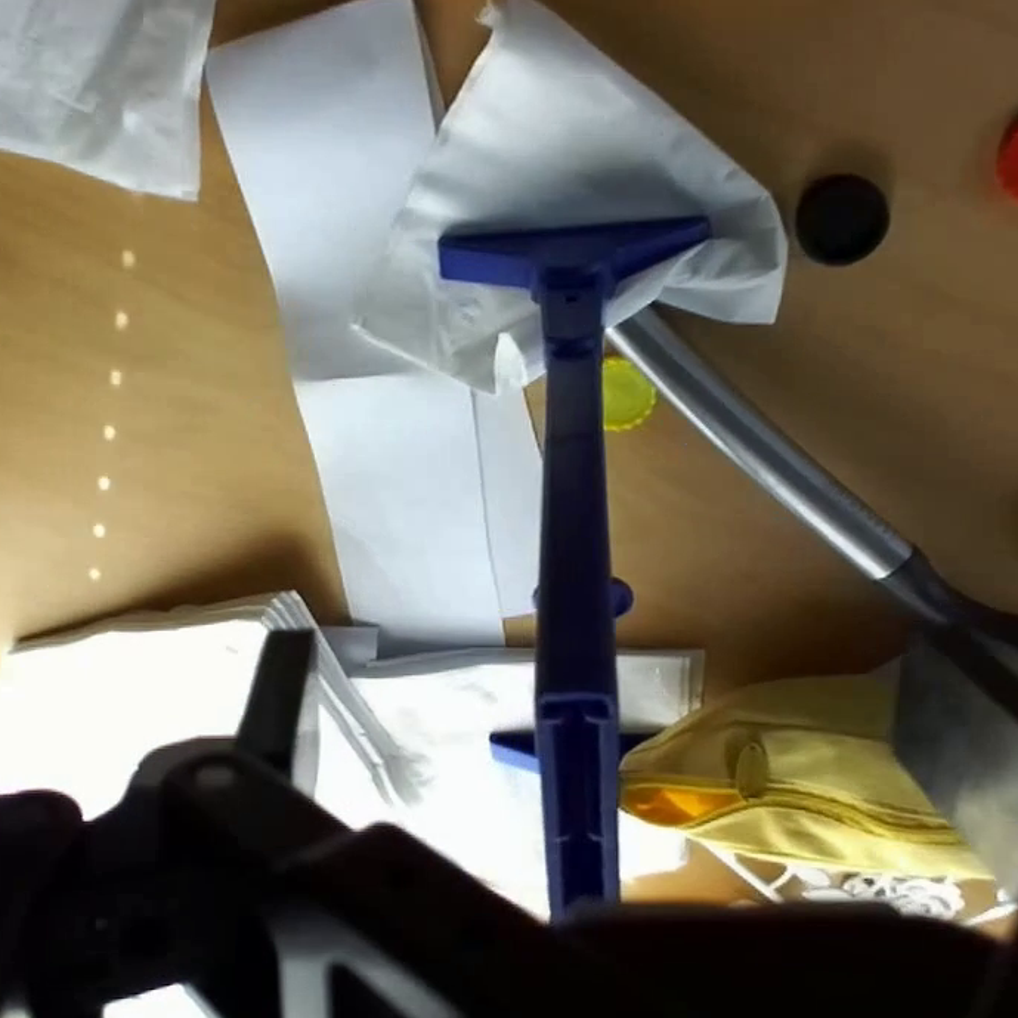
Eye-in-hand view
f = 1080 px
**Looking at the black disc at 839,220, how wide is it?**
32 mm

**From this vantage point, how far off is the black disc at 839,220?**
388 mm

